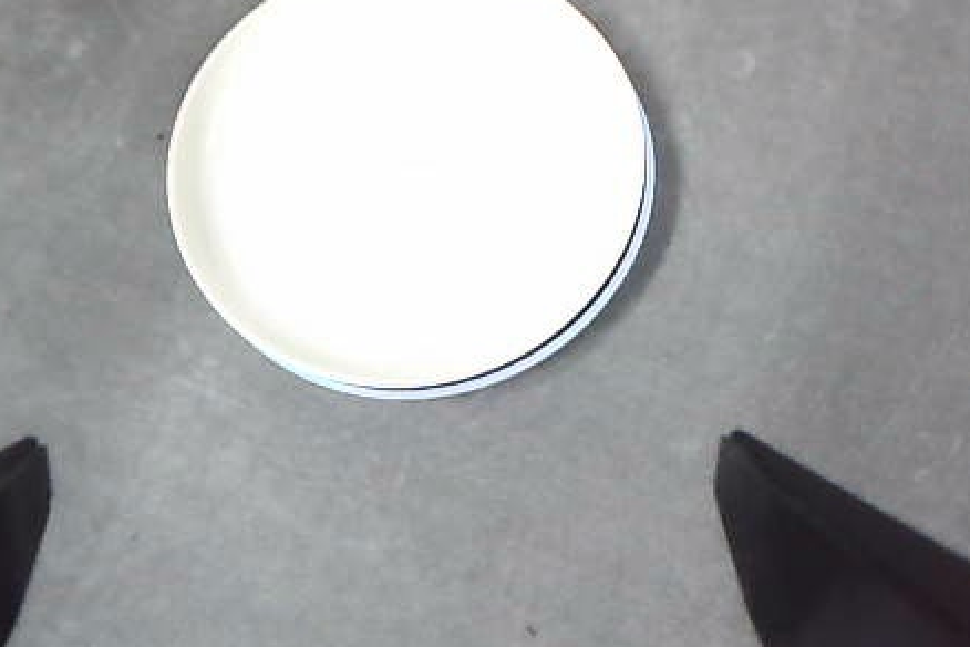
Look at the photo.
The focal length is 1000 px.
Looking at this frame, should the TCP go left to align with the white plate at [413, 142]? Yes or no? No
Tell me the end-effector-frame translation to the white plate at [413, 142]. 0.014 m right, 0.057 m down, 0.337 m forward
